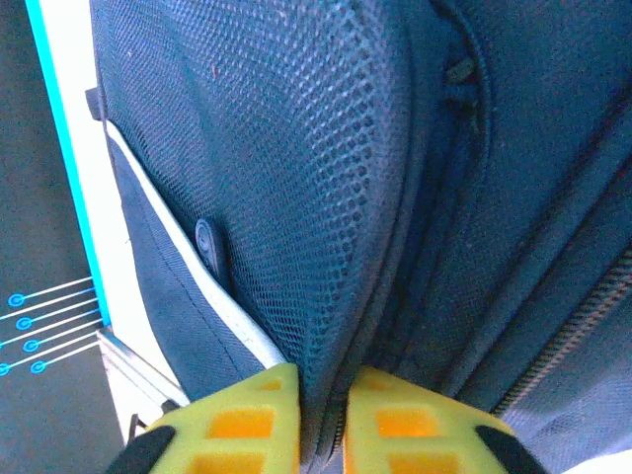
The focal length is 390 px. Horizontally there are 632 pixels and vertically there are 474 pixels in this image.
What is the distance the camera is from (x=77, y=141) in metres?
0.461

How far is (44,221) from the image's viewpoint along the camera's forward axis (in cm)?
54.0

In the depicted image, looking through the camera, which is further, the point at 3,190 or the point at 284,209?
the point at 3,190

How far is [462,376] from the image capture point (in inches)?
3.63

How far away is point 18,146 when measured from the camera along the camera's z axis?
19.76 inches

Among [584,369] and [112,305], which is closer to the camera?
[584,369]

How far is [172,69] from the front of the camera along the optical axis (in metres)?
0.122

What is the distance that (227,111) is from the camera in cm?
9.9

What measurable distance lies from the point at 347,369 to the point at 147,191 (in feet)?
0.421

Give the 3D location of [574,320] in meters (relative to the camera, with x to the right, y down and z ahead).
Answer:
(0.055, 0.017, 0.082)

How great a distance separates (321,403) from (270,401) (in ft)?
0.037

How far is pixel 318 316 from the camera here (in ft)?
0.254

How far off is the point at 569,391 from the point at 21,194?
63.2 cm

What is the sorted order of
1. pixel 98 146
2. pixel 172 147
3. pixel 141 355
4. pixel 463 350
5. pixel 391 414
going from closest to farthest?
pixel 391 414 < pixel 463 350 < pixel 172 147 < pixel 98 146 < pixel 141 355

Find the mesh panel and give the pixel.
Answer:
[296, 178]

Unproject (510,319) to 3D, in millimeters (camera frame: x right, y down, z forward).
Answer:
(44, 18, 87)

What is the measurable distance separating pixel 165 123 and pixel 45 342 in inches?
23.06

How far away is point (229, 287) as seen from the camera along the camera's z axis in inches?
4.66
